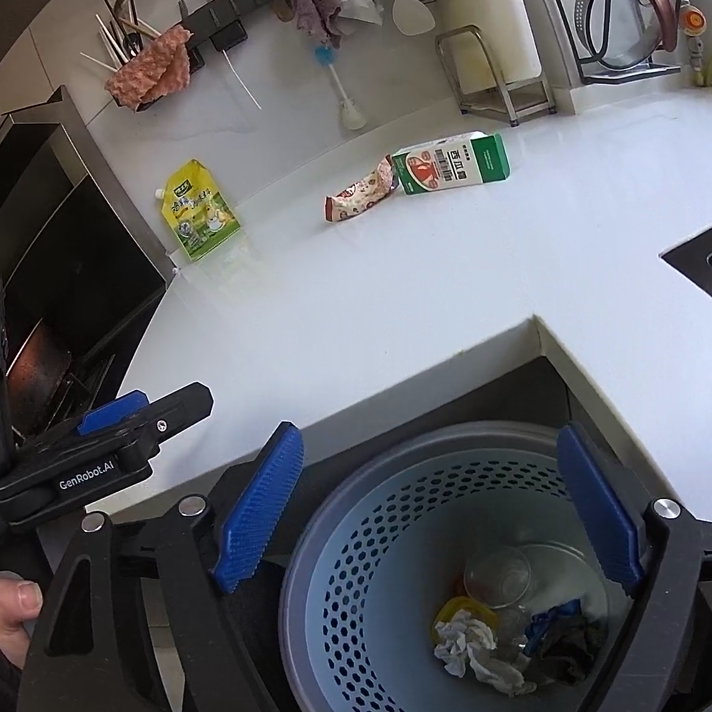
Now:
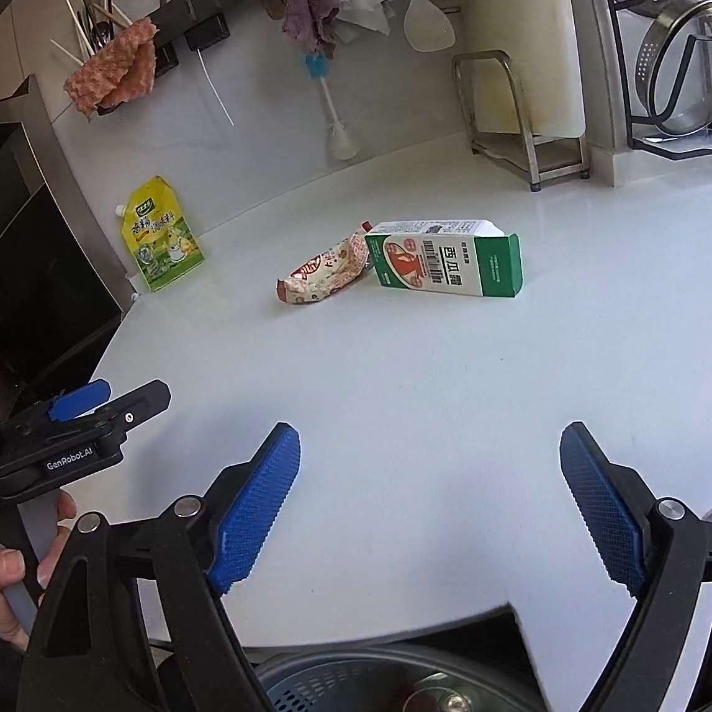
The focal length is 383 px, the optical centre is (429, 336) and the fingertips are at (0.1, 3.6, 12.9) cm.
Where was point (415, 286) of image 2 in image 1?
[432, 187]
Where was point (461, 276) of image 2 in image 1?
[465, 171]
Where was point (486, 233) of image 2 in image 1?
[479, 136]
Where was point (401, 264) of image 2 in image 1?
[420, 172]
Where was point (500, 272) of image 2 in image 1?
[492, 162]
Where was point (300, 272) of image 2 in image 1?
[341, 196]
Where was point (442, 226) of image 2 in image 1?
[446, 140]
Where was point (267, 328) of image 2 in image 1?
[317, 243]
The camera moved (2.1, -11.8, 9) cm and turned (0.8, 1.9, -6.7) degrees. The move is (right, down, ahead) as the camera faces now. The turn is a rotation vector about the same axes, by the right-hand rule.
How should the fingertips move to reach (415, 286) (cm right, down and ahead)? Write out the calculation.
In image 1: (432, 187)
Lens distortion: too large to triangulate
Depth by eye: about 31.6 cm
Right of the camera = (x - centre x) * depth / focal length = (415 - 429) * 31.6 / 383 = -1.2 cm
Down from the camera = (y - centre y) * depth / focal length = (286 - 336) * 31.6 / 383 = -4.1 cm
Offset = (right, down, depth) - fingertips = (-1.2, -4.1, 31.6) - (0.1, 3.6, 12.9) = (-1.3, -7.7, 18.7) cm
Would closing now pinch that exact spot? no
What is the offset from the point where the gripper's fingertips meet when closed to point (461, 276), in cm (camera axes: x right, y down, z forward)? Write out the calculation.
In image 1: (465, 171)
Lens distortion: too large to triangulate
Depth by eye: about 28.7 cm
Right of the camera = (x - centre x) * depth / focal length = (461 - 429) * 28.7 / 383 = 2.4 cm
Down from the camera = (y - centre y) * depth / focal length = (276 - 336) * 28.7 / 383 = -4.5 cm
Offset = (right, down, depth) - fingertips = (2.4, -4.5, 28.7) - (0.1, 3.6, 12.9) = (2.3, -8.1, 15.8) cm
Would closing now pinch that exact spot? no
